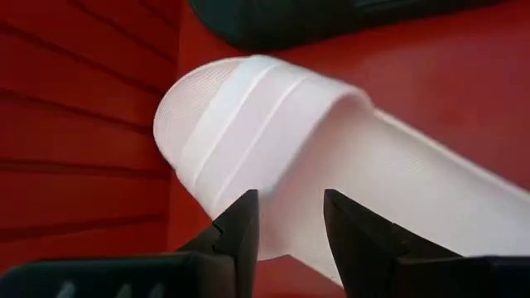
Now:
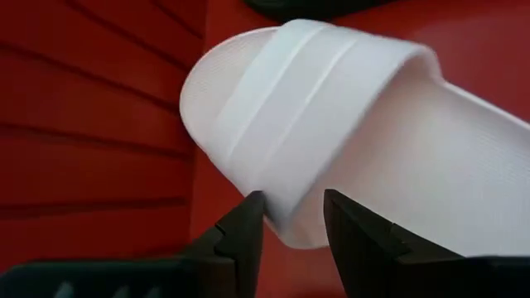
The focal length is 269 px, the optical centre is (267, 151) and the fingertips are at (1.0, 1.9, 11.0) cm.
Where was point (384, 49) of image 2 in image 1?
[327, 86]
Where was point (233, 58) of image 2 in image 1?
[202, 86]
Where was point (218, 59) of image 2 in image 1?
[188, 87]
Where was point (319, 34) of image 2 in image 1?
[273, 70]
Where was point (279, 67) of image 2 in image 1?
[239, 99]
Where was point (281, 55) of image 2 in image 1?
[241, 88]
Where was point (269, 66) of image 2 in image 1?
[231, 98]
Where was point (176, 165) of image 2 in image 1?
[153, 185]
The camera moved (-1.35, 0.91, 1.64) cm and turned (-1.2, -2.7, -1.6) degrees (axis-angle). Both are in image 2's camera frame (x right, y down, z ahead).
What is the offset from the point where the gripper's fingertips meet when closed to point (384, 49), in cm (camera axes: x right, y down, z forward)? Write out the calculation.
Same point in image 1: (327, 86)
Lens distortion: small
Without the rotation = (327, 86) rotated by (1.2, 2.7, 1.6) degrees = (343, 81)
Parallax in x = 343 - 384 = -41 px
Pixels from centre = 343 - 267 = 76 px
Depth = (focal length × move right - pixels from centre × move ahead) / parallax = (269 × (-1.35) - 76 × 1.64) / (-41) = (-363.15 - 124.64) / (-41) = -487.79 / (-41) = 11.9 cm
Right of the camera ≈ 5.3 cm
Down from the camera ≈ -4.6 cm
Offset = (right, down, depth) - fingertips = (5.3, -4.6, 11.9) - (1.0, 1.9, 11.0) = (4.3, -6.5, 0.9) cm
Between the fingers? no
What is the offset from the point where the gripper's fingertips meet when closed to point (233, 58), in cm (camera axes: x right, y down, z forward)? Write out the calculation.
Same point in image 1: (202, 86)
Lens distortion: small
Without the rotation = (202, 86) rotated by (1.2, 2.7, 1.6) degrees = (217, 79)
Parallax in y = 79 - 58 = 21 px
Pixels from centre = 79 - 151 = -72 px
Depth = (focal length × move down - pixels from centre × move ahead) / parallax = (269 × 0.91 - (-72) × 1.64) / 21 = (244.79 - (-118.08)) / 21 = 362.87 / 21 = 17.3 cm
Right of the camera = (x - centre x) × depth / focal length = (233 - 267) × 17.3 / 269 = -2.2 cm
Down from the camera = (y - centre y) × depth / focal length = (58 - 151) × 17.3 / 269 = -6.0 cm
Offset = (right, down, depth) - fingertips = (-2.2, -6.0, 17.3) - (1.0, 1.9, 11.0) = (-3.2, -7.9, 6.3) cm
Between the fingers? no
